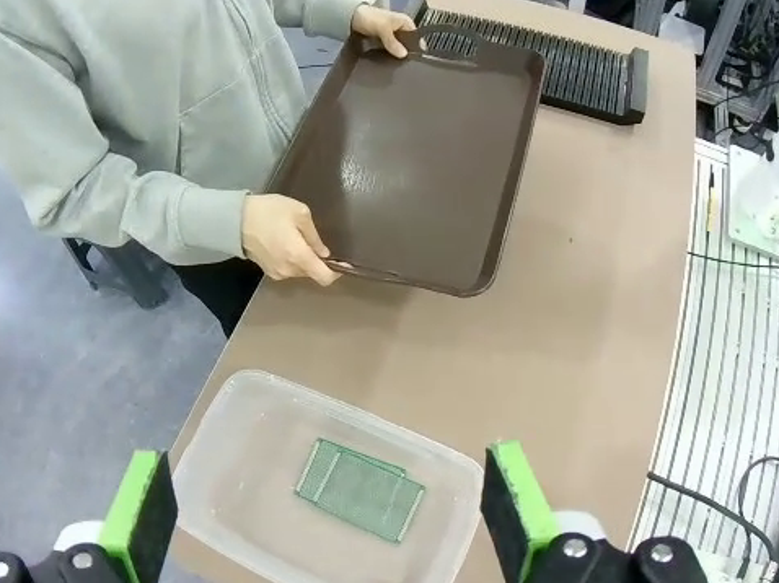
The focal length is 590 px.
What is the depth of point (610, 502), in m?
0.641
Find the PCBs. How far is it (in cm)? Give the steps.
Pixel: (360, 490)
Opposite edges: (345, 522), (375, 456)
Apparent size = sqrt((375 - 345)^2 + (522 - 456)^2) = 72 px
True size ≈ 9.0 cm
Distance from the camera = focal length * true size / apparent size = 590 * 9.0 / 72 = 73.8 cm
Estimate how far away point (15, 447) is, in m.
1.680
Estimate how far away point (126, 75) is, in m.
0.579
